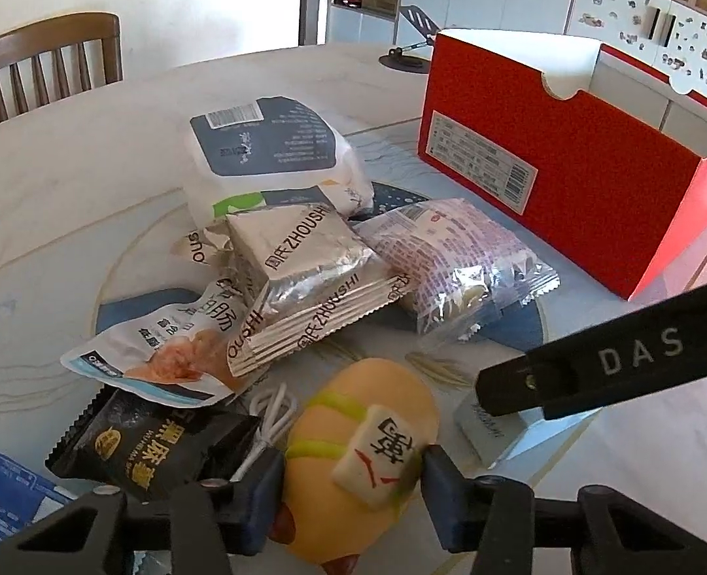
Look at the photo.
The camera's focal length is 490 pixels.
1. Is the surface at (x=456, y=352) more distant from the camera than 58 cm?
no
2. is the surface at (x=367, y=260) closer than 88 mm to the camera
no
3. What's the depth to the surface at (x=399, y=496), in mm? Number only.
128
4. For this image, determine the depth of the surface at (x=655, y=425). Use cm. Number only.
21.7
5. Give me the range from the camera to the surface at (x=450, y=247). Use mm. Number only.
224
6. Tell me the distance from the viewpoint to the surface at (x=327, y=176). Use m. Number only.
0.302
